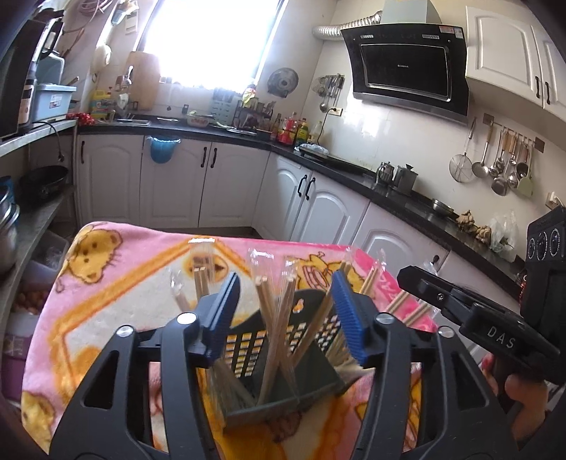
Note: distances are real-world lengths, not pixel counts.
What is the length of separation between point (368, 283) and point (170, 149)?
3.662 ft

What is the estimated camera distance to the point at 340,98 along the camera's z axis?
5.203 feet

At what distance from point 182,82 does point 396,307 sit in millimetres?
1893

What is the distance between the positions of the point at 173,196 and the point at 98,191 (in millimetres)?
494

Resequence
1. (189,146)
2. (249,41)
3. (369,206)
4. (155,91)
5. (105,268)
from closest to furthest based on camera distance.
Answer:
(105,268)
(369,206)
(189,146)
(155,91)
(249,41)

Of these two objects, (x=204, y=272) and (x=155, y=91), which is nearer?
(x=204, y=272)

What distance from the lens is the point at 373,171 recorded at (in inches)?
55.25

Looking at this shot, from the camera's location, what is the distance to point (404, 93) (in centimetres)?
103.5

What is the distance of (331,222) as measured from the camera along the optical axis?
3.373 ft

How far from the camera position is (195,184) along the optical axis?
125.1 cm

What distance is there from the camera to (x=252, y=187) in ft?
4.866

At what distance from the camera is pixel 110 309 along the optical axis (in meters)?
0.237

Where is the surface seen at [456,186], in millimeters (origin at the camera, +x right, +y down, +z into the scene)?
(985, -221, 930)

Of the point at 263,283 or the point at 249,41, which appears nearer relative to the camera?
the point at 263,283

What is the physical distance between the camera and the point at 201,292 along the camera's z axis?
15.2cm

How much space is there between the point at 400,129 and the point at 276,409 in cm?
154.1

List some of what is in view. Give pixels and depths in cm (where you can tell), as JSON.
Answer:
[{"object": "dark slotted utensil holder", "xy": [283, 375], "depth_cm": 15.7}, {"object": "black counter", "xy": [407, 198]}, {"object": "pink cartoon blanket", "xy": [117, 283], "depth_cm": 28.5}]

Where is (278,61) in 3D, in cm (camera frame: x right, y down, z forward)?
(-4.1, -149.0, 156.5)
